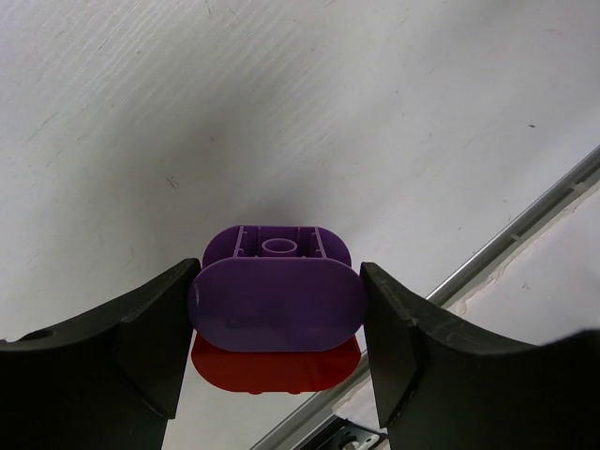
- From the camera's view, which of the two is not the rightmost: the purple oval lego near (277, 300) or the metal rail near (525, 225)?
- the purple oval lego
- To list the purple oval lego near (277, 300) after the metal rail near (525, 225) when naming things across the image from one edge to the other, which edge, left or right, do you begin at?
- right
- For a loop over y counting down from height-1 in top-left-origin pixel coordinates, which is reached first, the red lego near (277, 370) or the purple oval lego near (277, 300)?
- the red lego
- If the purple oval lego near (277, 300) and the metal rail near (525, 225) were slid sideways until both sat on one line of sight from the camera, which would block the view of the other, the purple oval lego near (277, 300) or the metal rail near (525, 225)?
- the purple oval lego
